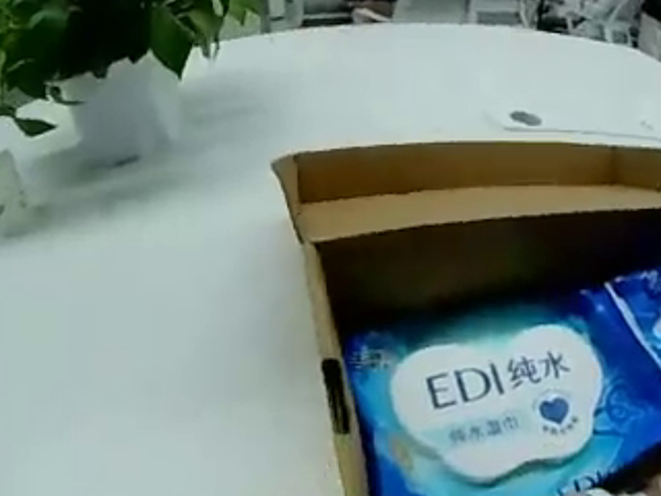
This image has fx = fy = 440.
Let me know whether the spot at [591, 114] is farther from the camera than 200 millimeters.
yes
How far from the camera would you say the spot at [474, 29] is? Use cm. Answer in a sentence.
The spot at [474, 29] has a depth from the camera of 89.6 centimeters.
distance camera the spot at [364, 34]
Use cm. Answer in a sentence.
The range from the camera to the spot at [364, 34] is 85.5 centimeters.
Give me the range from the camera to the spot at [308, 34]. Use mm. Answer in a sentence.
In camera coordinates, the spot at [308, 34] has a depth of 891 millimeters.
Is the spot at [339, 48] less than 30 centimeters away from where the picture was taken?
no
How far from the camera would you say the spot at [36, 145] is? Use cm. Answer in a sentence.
The spot at [36, 145] has a depth from the camera of 62.5 centimeters.
